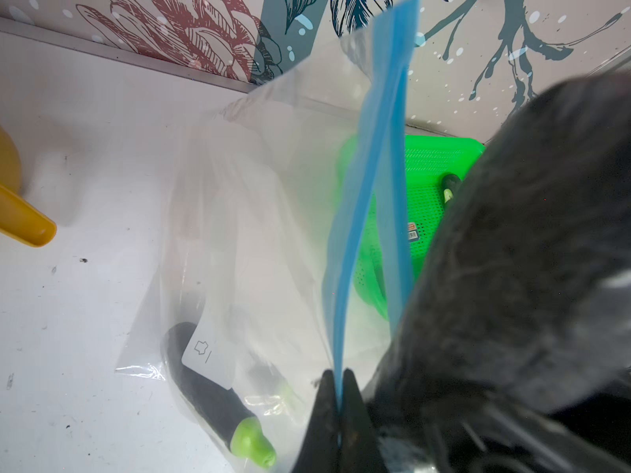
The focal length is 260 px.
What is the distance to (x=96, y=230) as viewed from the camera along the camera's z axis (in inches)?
12.50

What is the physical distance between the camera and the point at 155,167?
35.9 centimetres

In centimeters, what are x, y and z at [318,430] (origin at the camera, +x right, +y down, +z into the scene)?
(0.1, 4.7, 6.9)

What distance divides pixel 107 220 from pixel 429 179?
0.520 metres

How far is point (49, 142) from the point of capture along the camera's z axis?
32.4 cm

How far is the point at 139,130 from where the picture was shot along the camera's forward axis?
365mm

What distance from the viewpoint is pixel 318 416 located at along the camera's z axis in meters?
0.073

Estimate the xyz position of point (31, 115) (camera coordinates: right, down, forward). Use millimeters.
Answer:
(-320, -129, 325)

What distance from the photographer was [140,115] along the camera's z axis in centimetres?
37.1

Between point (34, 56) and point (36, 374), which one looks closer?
point (36, 374)

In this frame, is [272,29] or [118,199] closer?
[118,199]

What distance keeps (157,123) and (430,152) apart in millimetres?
425

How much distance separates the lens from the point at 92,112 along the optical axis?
1.147 feet

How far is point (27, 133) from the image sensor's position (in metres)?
0.319

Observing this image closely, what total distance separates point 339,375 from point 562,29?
656 millimetres

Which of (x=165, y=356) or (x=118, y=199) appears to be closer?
(x=165, y=356)

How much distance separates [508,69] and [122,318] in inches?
28.85
